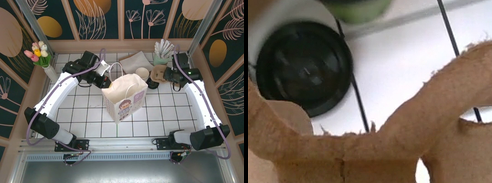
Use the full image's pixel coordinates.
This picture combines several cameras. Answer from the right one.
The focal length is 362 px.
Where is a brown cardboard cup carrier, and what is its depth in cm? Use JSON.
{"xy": [476, 81], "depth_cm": 6.8}
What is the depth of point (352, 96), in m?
0.345
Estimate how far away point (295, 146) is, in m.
0.070
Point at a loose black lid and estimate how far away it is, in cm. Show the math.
Pixel: (305, 70)
Endpoints: (262, 46), (350, 85)
Size in pixels = √((350 − 262)² + (85 − 46)²) = 96 px
Physical size ≈ 8.8 cm
Depth = focal length × physical size ÷ size in pixels = 362 × 8.8 ÷ 96 = 33.2 cm
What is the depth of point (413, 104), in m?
0.070
